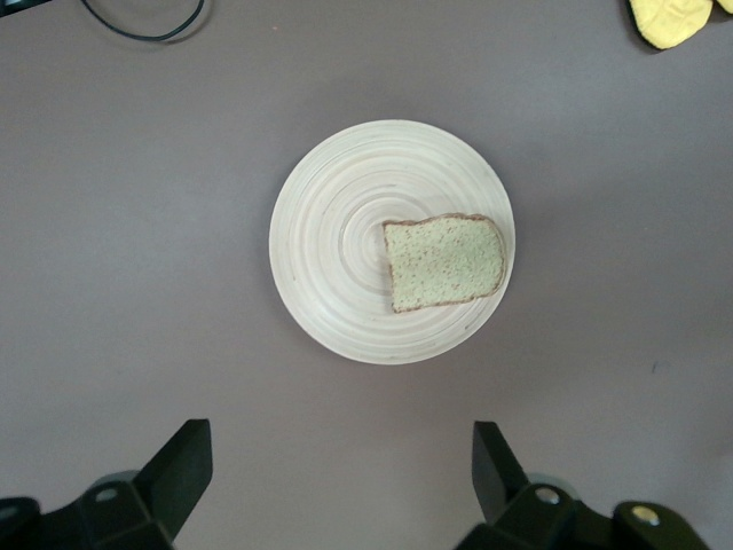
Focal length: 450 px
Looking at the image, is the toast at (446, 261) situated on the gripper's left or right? Right.
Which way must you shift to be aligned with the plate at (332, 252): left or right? Left.
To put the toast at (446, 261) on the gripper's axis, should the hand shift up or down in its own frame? Up.
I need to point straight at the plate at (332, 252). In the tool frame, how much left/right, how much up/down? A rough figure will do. Left: 4 cm, up: 6 cm.
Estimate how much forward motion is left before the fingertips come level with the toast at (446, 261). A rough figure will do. 40 cm.
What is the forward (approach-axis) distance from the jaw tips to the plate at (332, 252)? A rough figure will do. 42 cm.
